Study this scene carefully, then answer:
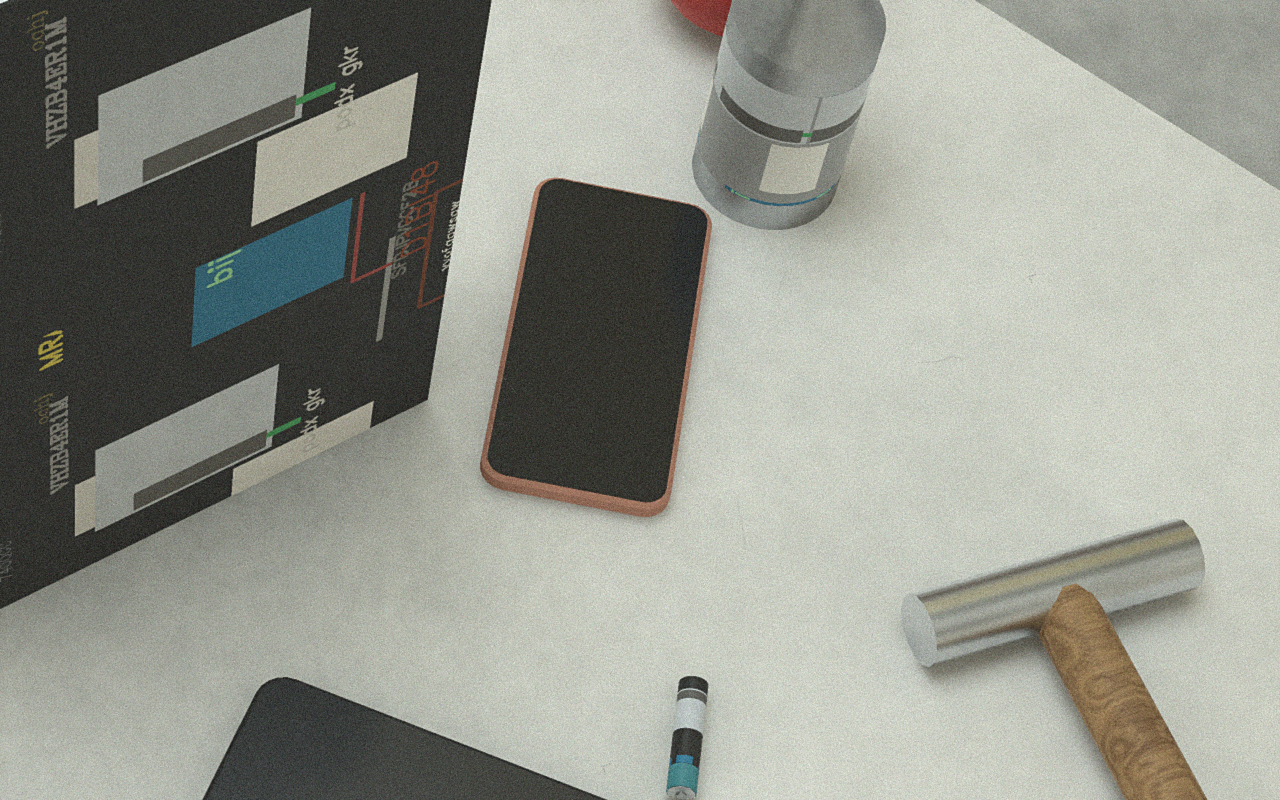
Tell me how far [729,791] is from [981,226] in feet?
0.921

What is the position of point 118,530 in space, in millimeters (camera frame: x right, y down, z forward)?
(-180, 45, 1069)

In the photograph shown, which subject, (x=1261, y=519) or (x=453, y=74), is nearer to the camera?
(x=453, y=74)

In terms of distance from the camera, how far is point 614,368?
1148mm

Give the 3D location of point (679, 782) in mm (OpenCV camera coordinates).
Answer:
(13, 130, 1049)

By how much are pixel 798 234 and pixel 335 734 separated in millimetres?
294

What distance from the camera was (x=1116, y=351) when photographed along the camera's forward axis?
119.8 cm

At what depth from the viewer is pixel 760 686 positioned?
108.8cm

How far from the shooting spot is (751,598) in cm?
110.8

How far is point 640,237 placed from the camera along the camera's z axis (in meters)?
1.185

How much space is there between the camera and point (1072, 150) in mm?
1255

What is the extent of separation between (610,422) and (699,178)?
127 millimetres

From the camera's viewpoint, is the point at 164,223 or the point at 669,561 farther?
the point at 669,561

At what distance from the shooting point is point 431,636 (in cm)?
108.0

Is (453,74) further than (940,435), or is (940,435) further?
(940,435)

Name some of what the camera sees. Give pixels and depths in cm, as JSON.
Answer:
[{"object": "phone", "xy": [598, 348], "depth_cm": 115.2}]

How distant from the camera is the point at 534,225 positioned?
1.181m

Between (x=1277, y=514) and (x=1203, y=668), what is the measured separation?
0.259 feet
